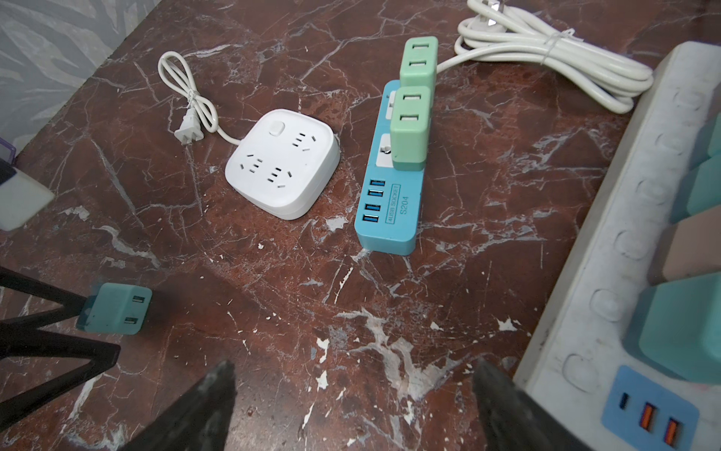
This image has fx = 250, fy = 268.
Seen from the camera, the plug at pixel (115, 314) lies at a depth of 224 mm.
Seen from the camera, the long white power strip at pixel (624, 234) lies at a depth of 165 mm.
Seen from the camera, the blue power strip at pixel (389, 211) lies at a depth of 204 mm.
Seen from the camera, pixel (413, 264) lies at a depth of 216 mm.
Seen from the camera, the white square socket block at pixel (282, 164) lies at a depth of 247 mm.
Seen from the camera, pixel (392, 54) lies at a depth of 317 mm.
